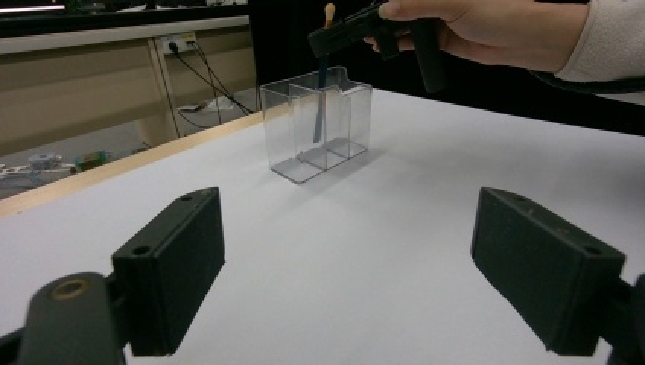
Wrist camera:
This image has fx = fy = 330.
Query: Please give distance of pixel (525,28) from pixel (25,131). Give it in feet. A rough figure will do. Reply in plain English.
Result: It comes to 5ft.
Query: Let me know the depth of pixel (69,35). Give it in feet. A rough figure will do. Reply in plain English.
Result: Pixel (69,35) sits about 4ft away.
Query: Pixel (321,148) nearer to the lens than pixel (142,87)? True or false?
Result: True
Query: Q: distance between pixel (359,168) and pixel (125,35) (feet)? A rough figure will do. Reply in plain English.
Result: My estimate is 4ft.
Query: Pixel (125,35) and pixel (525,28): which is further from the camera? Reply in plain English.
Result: Pixel (125,35), by depth.
